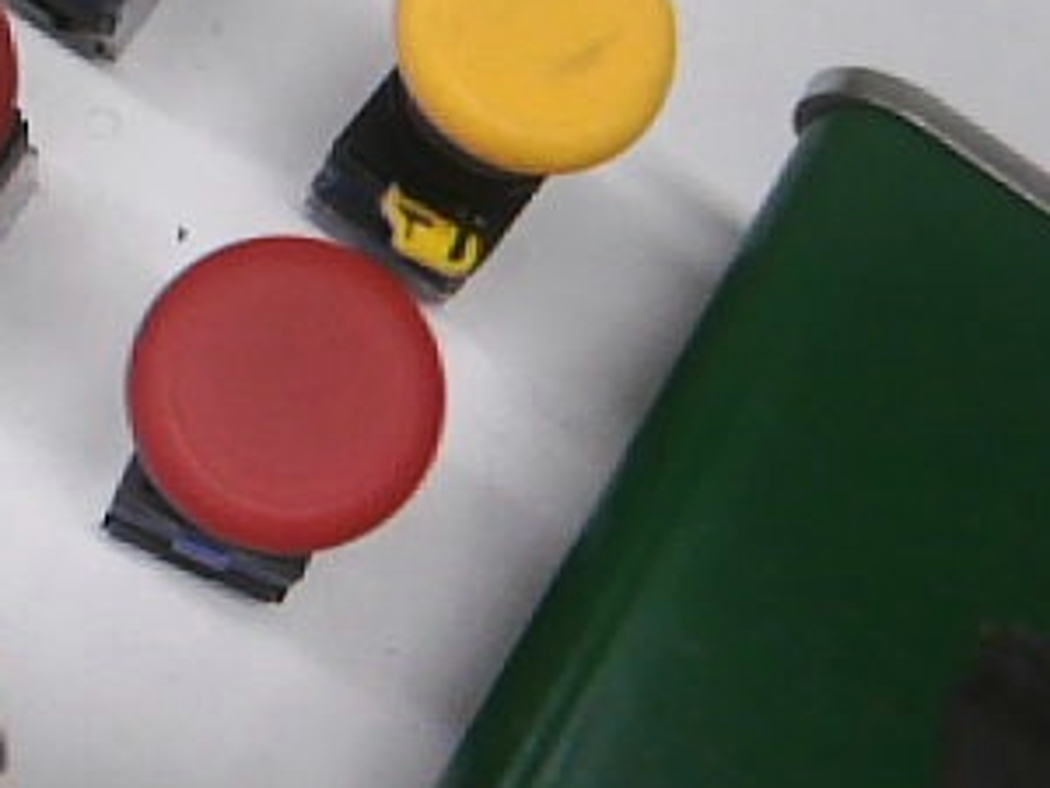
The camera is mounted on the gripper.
Given that the yellow button at (533, 12) won't move, must the red button at (285, 379) go left or right to reach it? Right.
Is the red button at (285, 379) more than 0.017 m in width? (Y/N) Y.
To reach the red button at (285, 379), which vertical direction in the picture must the yellow button at (533, 12) travel? Down.
